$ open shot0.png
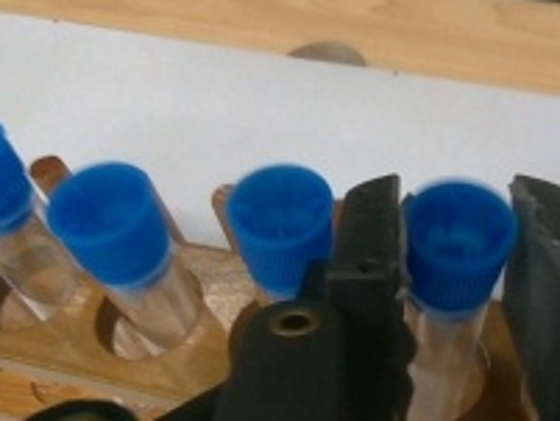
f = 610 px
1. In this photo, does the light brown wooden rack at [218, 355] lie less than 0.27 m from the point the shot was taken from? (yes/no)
yes
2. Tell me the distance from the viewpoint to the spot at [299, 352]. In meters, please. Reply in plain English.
The spot at [299, 352] appears at a camera distance of 0.06 m.
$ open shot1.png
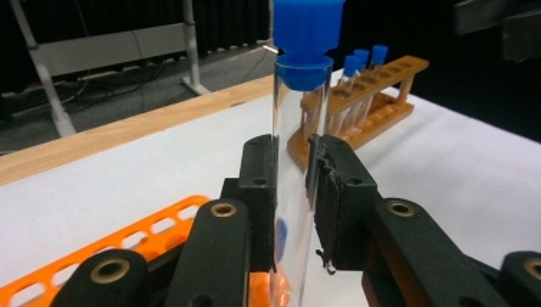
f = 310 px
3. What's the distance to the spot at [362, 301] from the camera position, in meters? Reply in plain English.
The distance between the lens and the spot at [362, 301] is 0.25 m.
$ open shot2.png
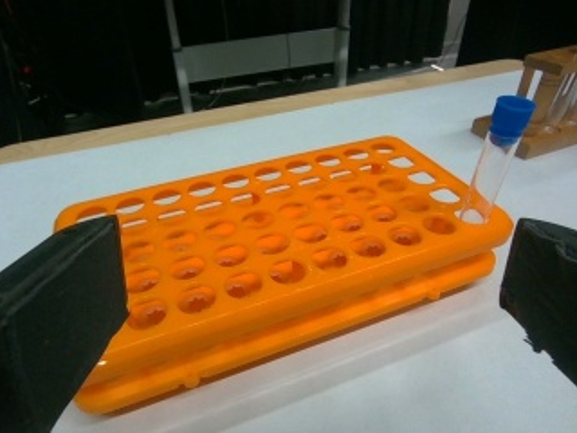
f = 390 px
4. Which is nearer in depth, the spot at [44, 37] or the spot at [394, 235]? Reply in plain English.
In this photo, of the spot at [44, 37] and the spot at [394, 235], the one closer to the camera is the spot at [394, 235].
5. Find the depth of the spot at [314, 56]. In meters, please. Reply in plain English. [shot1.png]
The depth of the spot at [314, 56] is 0.07 m.
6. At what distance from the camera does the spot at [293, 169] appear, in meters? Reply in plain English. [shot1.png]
The camera is separated from the spot at [293, 169] by 0.08 m.
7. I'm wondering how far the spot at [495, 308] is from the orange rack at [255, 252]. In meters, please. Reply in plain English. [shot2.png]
The segment joining the orange rack at [255, 252] and the spot at [495, 308] has a length of 0.15 m.
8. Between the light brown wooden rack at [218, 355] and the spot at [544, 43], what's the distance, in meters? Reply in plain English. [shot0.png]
Measured point to point, the light brown wooden rack at [218, 355] and the spot at [544, 43] are 0.27 m apart.
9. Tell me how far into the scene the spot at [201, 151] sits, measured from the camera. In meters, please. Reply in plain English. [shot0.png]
The camera is separated from the spot at [201, 151] by 0.28 m.
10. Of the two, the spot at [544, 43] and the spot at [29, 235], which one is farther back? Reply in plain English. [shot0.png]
Between the spot at [544, 43] and the spot at [29, 235], the object deeper in the scene is the spot at [544, 43].
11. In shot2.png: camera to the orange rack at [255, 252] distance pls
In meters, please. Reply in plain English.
Judging by eye, the orange rack at [255, 252] is 0.20 m from the camera.
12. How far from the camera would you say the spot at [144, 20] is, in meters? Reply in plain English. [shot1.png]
The estimated depth of the spot at [144, 20] from the camera is 1.91 m.
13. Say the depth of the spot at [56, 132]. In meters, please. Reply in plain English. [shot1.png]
The camera depth at the spot at [56, 132] is 1.50 m.
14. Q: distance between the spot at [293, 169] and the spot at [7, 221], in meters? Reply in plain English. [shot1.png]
The spot at [293, 169] and the spot at [7, 221] sit about 0.34 m from each other.
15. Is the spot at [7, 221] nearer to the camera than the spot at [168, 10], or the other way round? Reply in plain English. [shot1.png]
Measured from the camera, the closer of the spot at [168, 10] and the spot at [7, 221] is the spot at [7, 221].
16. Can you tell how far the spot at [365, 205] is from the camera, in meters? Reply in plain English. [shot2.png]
The estimated depth of the spot at [365, 205] from the camera is 0.23 m.
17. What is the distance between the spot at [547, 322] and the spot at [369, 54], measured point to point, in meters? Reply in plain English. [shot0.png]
Measured in 3D, the distance from the spot at [547, 322] to the spot at [369, 54] is 0.27 m.
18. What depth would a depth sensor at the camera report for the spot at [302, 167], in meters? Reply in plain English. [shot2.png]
From the lens, the spot at [302, 167] is about 0.30 m away.
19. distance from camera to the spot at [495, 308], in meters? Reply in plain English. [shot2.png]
The spot at [495, 308] appears at a camera distance of 0.23 m.
